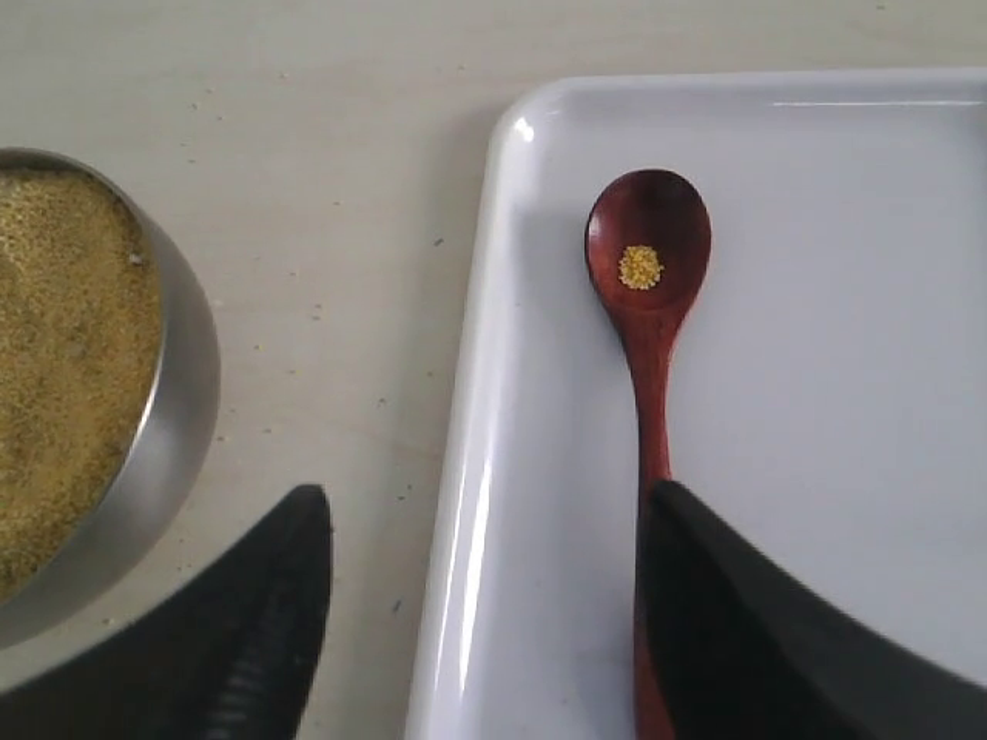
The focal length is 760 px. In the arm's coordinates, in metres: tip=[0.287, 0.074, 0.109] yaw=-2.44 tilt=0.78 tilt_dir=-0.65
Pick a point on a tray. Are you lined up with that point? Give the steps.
Tray: at (827, 384)
Where the gripper would land if lowered vertically: (561, 597)
Gap right in the image: about 0.085 m
Gap up in the image: about 0.065 m
Image right, in the arm's axes = (cos(yaw), sin(yaw)) = (cos(-2.44), sin(-2.44)) = (-0.764, -0.645)
Image up, in the arm's axes = (-sin(yaw), cos(yaw)) = (0.645, -0.764)
Move = gap right * image right + gap up * image up = 0.085 * (-0.764, -0.645) + 0.065 * (0.645, -0.764) = (-0.023, -0.104) m
New position = tip + move = (0.287, 0.074) + (-0.023, -0.104) = (0.264, -0.030) m
Length of the move = sqrt((-0.023)^2 + (-0.104)^2) = 0.107 m
Lined up (within 0.02 m)? 0.107 >= 0.02, so no
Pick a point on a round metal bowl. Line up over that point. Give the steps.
Round metal bowl: at (142, 500)
Where the gripper would land if lowered vertically: (561, 597)
Gap right in the image: about -0.102 m
Gap up in the image: about 0.020 m
Image right, in the arm's axes = (cos(yaw), sin(yaw)) = (cos(-2.44), sin(-2.44)) = (-0.764, -0.645)
Image up, in the arm's axes = (-sin(yaw), cos(yaw)) = (0.645, -0.764)
Move = gap right * image right + gap up * image up = -0.102 * (-0.764, -0.645) + 0.020 * (0.645, -0.764) = (0.091, 0.051) m
New position = tip + move = (0.287, 0.074) + (0.091, 0.051) = (0.378, 0.125) m
Length of the move = sqrt(0.091^2 + 0.051^2) = 0.104 m
Lined up to begin with (within 0.02 m)? 0.104 >= 0.02, so no
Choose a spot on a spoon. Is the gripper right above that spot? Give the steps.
Spoon: at (650, 208)
Where the gripper would land if lowered vertically: (561, 597)
Gap right in the image: about 0.034 m
Gap up in the image: about 0.126 m
Image right, in the arm's axes = (cos(yaw), sin(yaw)) = (cos(-2.44), sin(-2.44)) = (-0.764, -0.645)
Image up, in the arm's axes = (-sin(yaw), cos(yaw)) = (0.645, -0.764)
Move = gap right * image right + gap up * image up = 0.034 * (-0.764, -0.645) + 0.126 * (0.645, -0.764) = (0.055, -0.118) m
New position = tip + move = (0.287, 0.074) + (0.055, -0.118) = (0.342, -0.044) m
Length of the move = sqrt(0.055^2 + (-0.118)^2) = 0.130 m
Lined up (within 0.02 m)? 0.130 >= 0.02, so no
